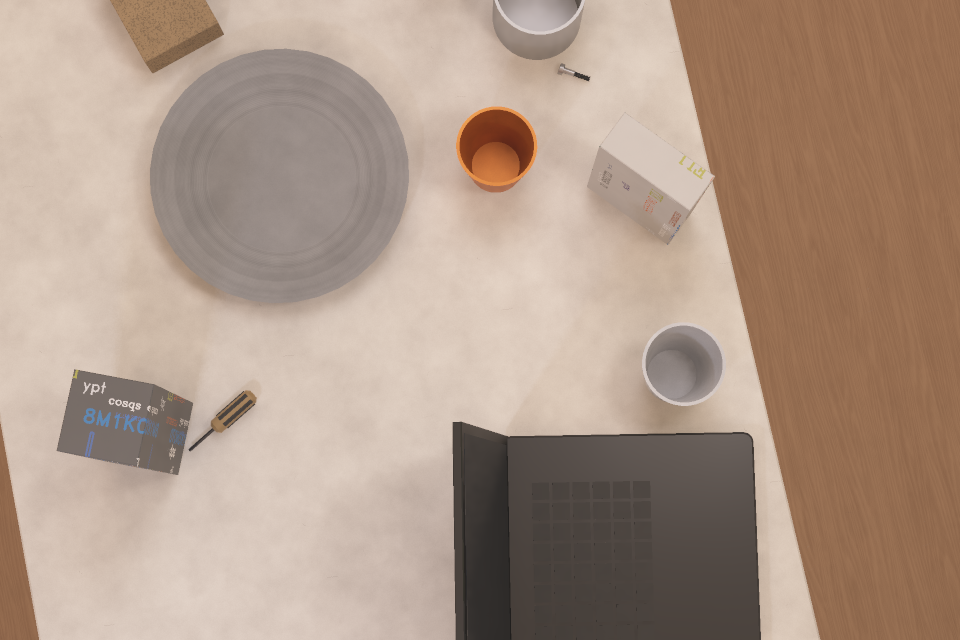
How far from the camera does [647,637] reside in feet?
5.238

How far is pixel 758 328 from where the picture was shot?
2582 millimetres

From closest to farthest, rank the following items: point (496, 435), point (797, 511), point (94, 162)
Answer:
point (496, 435)
point (94, 162)
point (797, 511)

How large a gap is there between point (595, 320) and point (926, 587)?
111.4 cm

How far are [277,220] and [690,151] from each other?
1.330 feet

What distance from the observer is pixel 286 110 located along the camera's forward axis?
1.669 metres

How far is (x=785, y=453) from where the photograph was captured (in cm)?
255.8

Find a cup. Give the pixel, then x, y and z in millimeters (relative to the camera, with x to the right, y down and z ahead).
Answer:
(683, 364), at (194, 42, 1638)

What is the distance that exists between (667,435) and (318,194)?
1.333 ft

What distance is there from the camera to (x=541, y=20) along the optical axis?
5.514ft

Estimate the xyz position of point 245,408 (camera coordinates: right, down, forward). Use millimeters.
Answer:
(-221, 84, 1622)

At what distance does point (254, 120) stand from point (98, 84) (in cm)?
15.8

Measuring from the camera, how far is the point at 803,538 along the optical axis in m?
2.542

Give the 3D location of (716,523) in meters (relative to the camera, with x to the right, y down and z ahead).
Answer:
(0.222, 0.191, 1.611)

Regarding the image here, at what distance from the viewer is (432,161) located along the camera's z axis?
5.468 feet

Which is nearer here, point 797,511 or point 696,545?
point 696,545

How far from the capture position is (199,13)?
64.69 inches

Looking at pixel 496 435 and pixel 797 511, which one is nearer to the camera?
pixel 496 435
